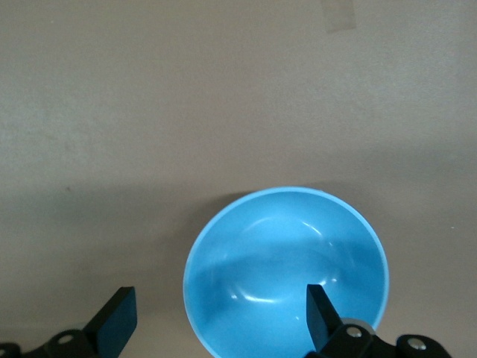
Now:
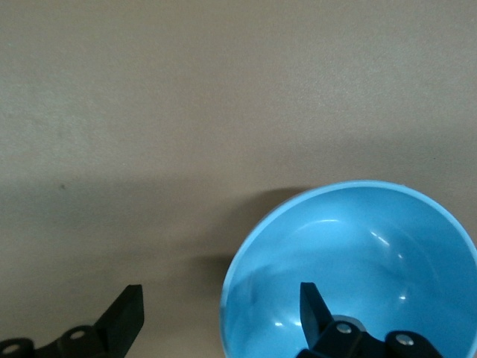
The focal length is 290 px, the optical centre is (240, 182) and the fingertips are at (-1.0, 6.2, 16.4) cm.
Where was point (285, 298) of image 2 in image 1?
[244, 281]
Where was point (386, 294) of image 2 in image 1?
[321, 277]
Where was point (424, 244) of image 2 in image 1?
[345, 238]
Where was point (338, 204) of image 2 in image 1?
[280, 204]
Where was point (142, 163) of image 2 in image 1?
[131, 171]
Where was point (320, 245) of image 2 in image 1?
[268, 237]
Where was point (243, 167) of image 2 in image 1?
[211, 174]
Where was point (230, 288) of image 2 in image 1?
[191, 274]
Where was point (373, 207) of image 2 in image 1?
[305, 206]
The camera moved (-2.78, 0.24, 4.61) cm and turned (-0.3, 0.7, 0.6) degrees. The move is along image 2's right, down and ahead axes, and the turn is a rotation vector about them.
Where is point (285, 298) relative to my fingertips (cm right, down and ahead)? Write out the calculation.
In image 1: (244, 281)
Lens distortion: small
Without the rotation = (244, 281) rotated by (0.3, -0.7, -0.6) degrees = (241, 279)
Parallax in x = 241 - 285 = -44 px
Pixels from centre = 241 - 240 = 1 px
Depth = (focal length * move right - pixels from centre * move ahead) / parallax = (290 * (-2.78) - 1 * 4.61) / (-44) = (-806.2 - 4.61) / (-44) = -810.81 / (-44) = 18.4 cm
Right of the camera = (x - centre x) * depth / focal length = (285 - 240) * 18.4 / 290 = 2.9 cm
Down from the camera = (y - centre y) * depth / focal length = (298 - 182) * 18.4 / 290 = 7.4 cm
From the fingertips = (right, down, depth) - fingertips = (2.9, 7.4, 18.4) - (-1.0, 6.2, 16.4) = (3.9, 1.2, 2.0) cm
Between the fingers? no
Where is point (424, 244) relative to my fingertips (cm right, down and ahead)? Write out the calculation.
In image 1: (345, 238)
Lens distortion: small
Without the rotation = (345, 238) rotated by (0.3, -0.7, -0.6) degrees = (341, 235)
Parallax in x = 341 - 424 = -83 px
Pixels from centre = 341 - 240 = 101 px
Depth = (focal length * move right - pixels from centre * move ahead) / parallax = (290 * (-2.78) - 101 * 4.61) / (-83) = (-806.2 - 465.61) / (-83) = -1271.81 / (-83) = 15.3 cm
Right of the camera = (x - centre x) * depth / focal length = (424 - 240) * 15.3 / 290 = 9.7 cm
Down from the camera = (y - centre y) * depth / focal length = (244 - 182) * 15.3 / 290 = 3.3 cm
From the fingertips = (right, down, depth) - fingertips = (9.7, 3.3, 15.3) - (-1.0, 6.2, 16.4) = (10.7, -2.9, -1.1) cm
Between the fingers? no
